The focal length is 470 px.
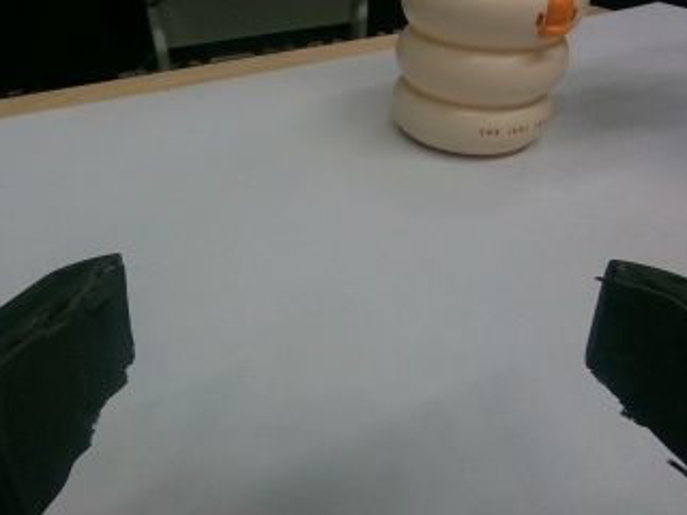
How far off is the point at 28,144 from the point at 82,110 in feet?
0.182

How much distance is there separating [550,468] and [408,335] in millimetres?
67

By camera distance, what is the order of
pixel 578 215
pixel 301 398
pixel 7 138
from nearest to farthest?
pixel 301 398, pixel 578 215, pixel 7 138

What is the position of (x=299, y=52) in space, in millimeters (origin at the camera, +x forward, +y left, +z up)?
(496, 48, 219)

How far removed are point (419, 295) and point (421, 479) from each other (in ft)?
0.268

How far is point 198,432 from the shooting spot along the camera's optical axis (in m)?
0.158

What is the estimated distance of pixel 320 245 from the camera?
0.764ft

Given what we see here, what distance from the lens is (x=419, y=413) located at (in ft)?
0.549

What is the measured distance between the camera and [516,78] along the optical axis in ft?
0.864

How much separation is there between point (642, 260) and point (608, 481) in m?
0.122

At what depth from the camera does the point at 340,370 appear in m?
0.179

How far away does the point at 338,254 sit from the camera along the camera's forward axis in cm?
22.9

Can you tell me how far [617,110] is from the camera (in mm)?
358

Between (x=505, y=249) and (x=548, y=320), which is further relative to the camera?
(x=505, y=249)

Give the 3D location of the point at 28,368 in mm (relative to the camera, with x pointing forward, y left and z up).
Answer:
(60, 43, -15)

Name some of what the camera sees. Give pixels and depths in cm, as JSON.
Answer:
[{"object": "cream holder", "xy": [486, 91], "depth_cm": 26.8}]

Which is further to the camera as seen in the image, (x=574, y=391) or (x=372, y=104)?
(x=372, y=104)

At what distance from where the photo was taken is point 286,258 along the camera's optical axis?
225mm
